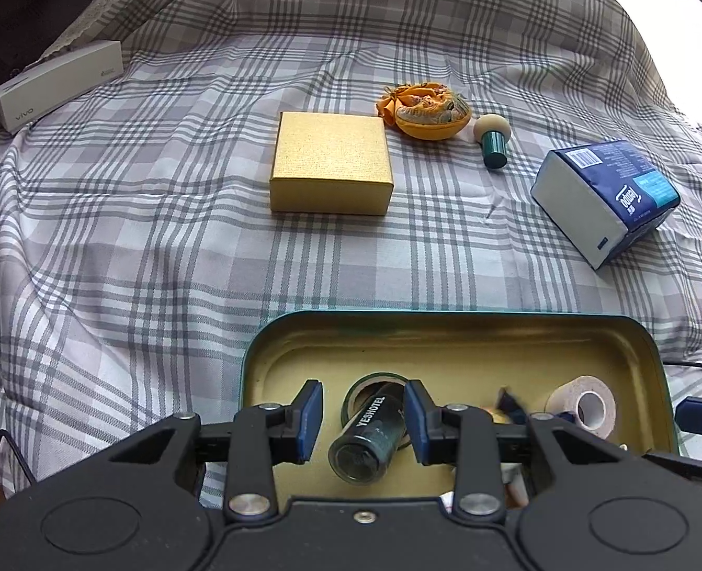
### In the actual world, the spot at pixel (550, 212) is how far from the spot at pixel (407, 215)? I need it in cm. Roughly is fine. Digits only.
14

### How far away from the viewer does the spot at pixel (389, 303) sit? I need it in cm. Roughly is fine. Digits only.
26

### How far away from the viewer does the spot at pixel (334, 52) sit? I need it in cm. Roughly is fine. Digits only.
47

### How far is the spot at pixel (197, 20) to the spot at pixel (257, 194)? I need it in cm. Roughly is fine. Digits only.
38

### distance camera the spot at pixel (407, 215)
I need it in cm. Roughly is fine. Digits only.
30

